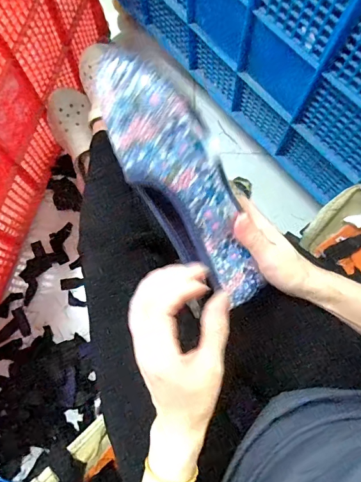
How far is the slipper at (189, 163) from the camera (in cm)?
33.0
